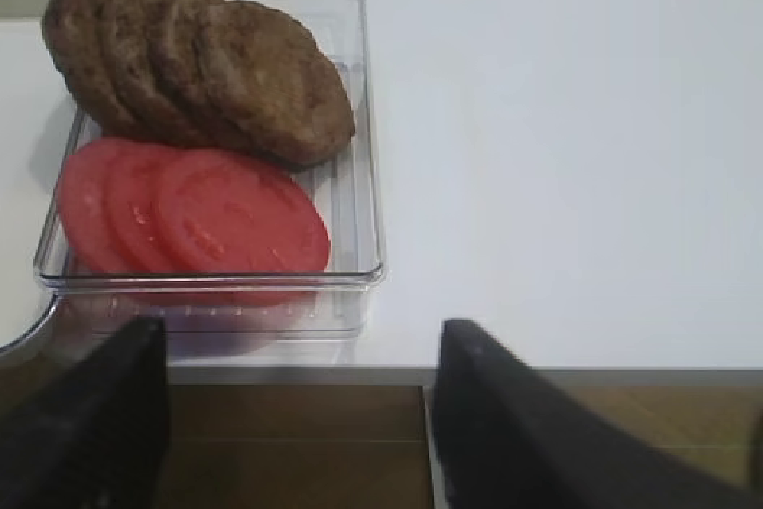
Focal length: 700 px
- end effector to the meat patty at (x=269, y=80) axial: 0.23 m
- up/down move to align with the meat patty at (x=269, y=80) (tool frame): up 0.01 m
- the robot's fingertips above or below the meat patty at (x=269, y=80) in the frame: below
